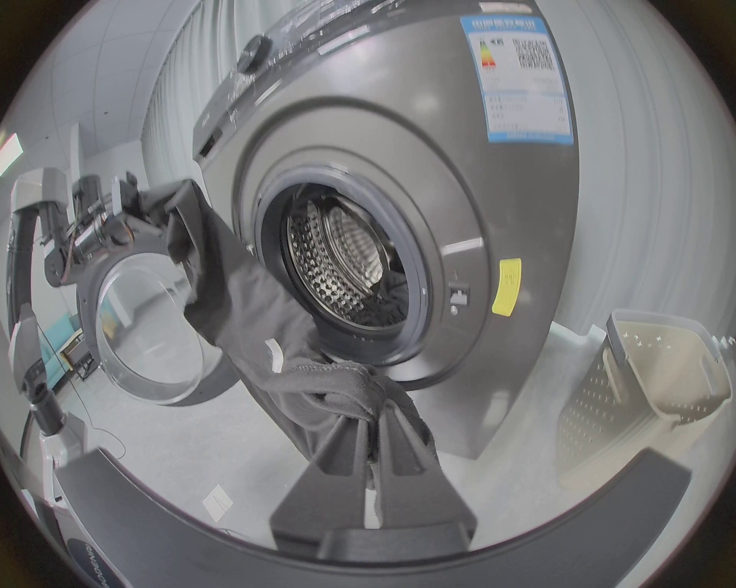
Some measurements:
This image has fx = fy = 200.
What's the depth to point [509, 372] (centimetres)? About 20.2 centimetres
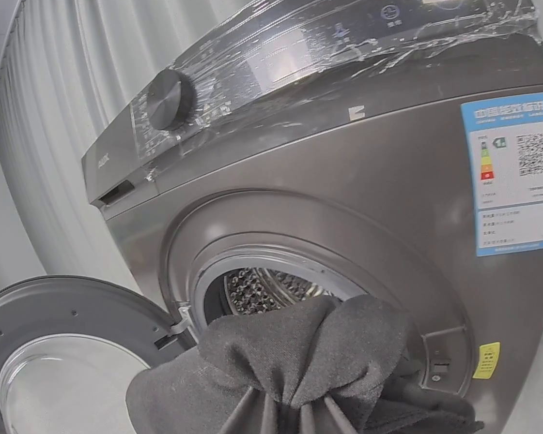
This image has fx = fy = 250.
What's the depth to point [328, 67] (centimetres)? About 15.4 centimetres
